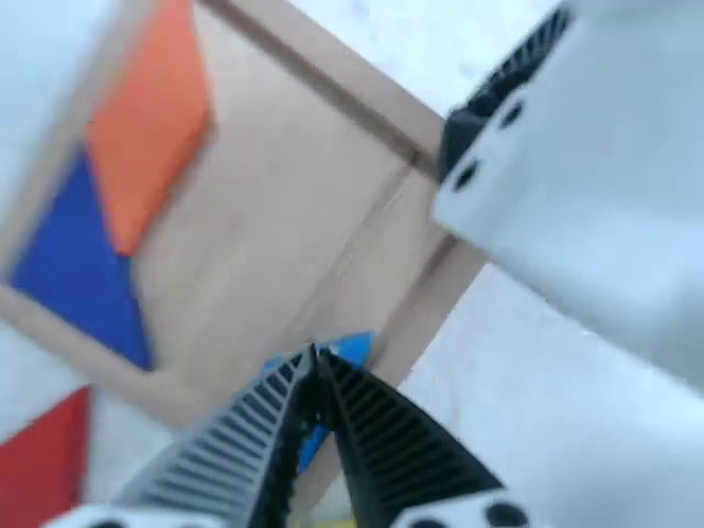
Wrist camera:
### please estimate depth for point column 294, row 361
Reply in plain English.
Point column 294, row 361 has a depth from the camera of 114 mm.

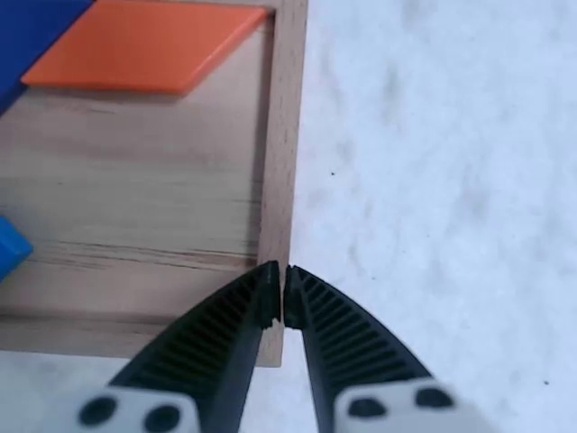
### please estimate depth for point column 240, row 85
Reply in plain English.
Point column 240, row 85 has a depth from the camera of 128 mm.

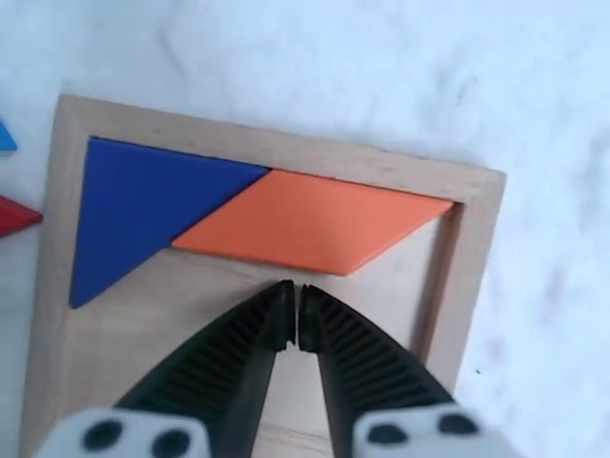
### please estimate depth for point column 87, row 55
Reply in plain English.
Point column 87, row 55 has a depth from the camera of 117 mm.

